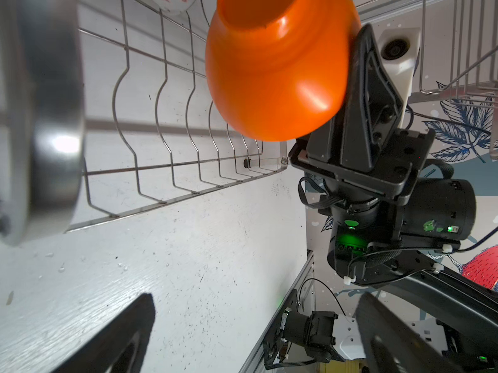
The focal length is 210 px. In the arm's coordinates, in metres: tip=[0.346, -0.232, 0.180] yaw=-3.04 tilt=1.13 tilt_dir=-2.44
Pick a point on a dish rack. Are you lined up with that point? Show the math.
Dish rack: at (121, 128)
Spot straight below the gripper: (79, 254)
Gap right in the image ≈ 0.026 m
Gap up in the image ≈ 0.106 m
Image right, in the arm's axes = (cos(yaw), sin(yaw)) = (cos(-3.04), sin(-3.04)) = (-0.995, -0.101)
Image up, in the arm's axes = (-sin(yaw), cos(yaw)) = (0.101, -0.995)
Move = gap right · image right + gap up · image up = 0.026 · (-0.995, -0.101) + 0.106 · (0.101, -0.995) = (-0.015, -0.108) m
Target = tip + move = (0.346, -0.232) + (-0.015, -0.108) = (0.331, -0.340) m
Distance to move = √((-0.015)² + (-0.108)²) = 0.109 m
Lined up (within 0.02 m)? 0.109 ≥ 0.02, so no
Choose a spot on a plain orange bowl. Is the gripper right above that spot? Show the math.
Plain orange bowl: at (277, 44)
Spot straight below the gripper: (79, 254)
Gap right in the image ≈ 0.009 m
Gap up in the image ≈ 0.116 m
Image right, in the arm's axes = (cos(yaw), sin(yaw)) = (cos(-3.04), sin(-3.04)) = (-0.995, -0.101)
Image up, in the arm's axes = (-sin(yaw), cos(yaw)) = (0.101, -0.995)
Move = gap right · image right + gap up · image up = 0.009 · (-0.995, -0.101) + 0.116 · (0.101, -0.995) = (0.003, -0.116) m
Target = tip + move = (0.346, -0.232) + (0.003, -0.116) = (0.349, -0.348) m
Distance to move = √(0.003² + (-0.116)²) = 0.116 m
Lined up (within 0.02 m)? 0.116 ≥ 0.02, so no
